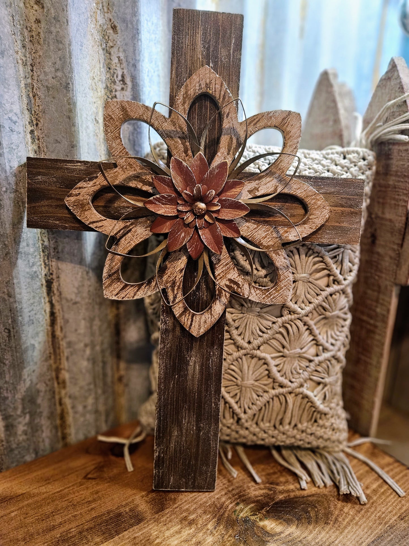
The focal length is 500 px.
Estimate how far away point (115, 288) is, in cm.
47.4
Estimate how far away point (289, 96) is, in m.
0.703
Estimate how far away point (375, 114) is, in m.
0.551
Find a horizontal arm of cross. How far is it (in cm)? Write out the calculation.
Pixel: (73, 171)
Endpoints: (27, 190), (359, 209)
Size in pixels = sqrt((359 - 27)**2 + (209 - 190)**2) = 333 px
True size ~ 32.0 cm
Depth = focal length * true size / size in pixels = 500 * 32.0 / 333 = 48.0 cm
